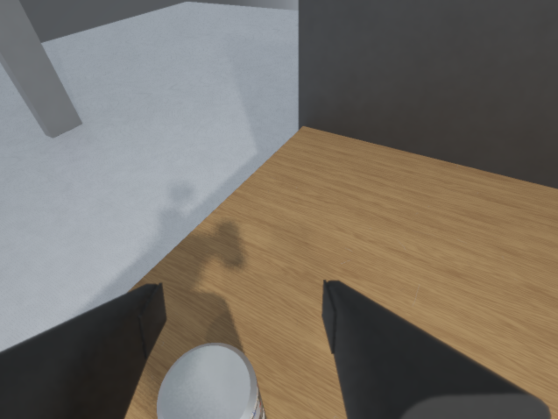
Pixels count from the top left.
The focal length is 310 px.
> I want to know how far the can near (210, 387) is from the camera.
The can near (210, 387) lies at roughly 0.206 m from the camera.
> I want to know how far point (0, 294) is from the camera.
Point (0, 294) lies at roughly 1.169 m from the camera.
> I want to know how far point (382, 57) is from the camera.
Point (382, 57) lies at roughly 0.529 m from the camera.
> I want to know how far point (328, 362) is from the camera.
Point (328, 362) lies at roughly 0.331 m from the camera.
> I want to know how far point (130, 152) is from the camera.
Point (130, 152) lies at roughly 1.863 m from the camera.
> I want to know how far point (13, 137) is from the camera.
Point (13, 137) lies at roughly 2.060 m from the camera.
